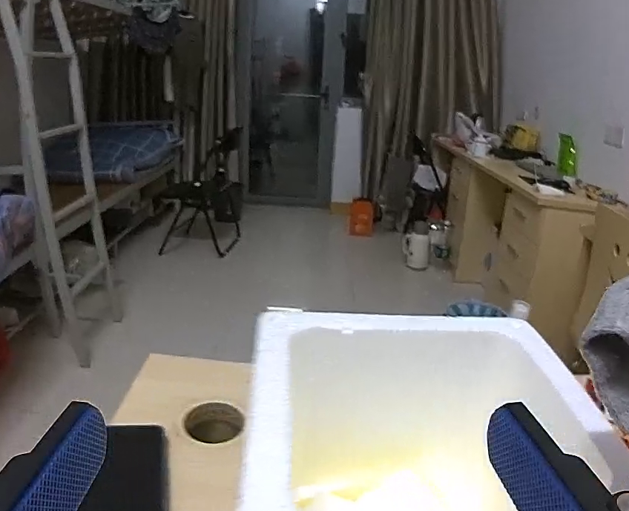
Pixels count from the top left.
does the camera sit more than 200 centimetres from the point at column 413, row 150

yes

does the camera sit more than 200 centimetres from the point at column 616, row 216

no

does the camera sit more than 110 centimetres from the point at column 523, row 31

yes

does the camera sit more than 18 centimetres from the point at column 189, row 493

yes

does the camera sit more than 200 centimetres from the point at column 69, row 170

yes

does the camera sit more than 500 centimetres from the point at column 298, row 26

no

